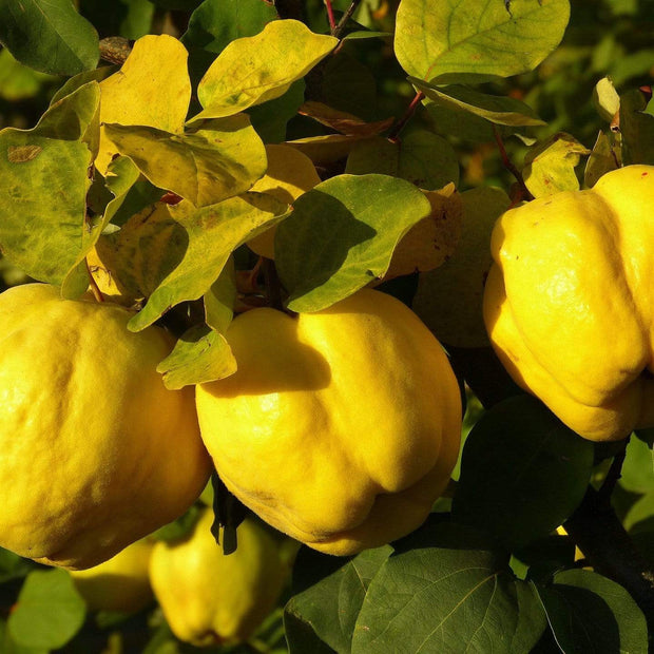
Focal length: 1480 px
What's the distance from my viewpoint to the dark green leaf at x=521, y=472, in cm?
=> 53.0 cm
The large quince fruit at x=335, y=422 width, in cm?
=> 8.1 cm
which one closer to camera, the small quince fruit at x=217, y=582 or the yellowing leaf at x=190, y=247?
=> The yellowing leaf
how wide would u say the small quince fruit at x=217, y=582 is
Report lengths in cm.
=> 7.7 cm
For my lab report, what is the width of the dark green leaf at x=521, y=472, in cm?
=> 4.8 cm
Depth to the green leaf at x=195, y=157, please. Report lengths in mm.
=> 450 mm
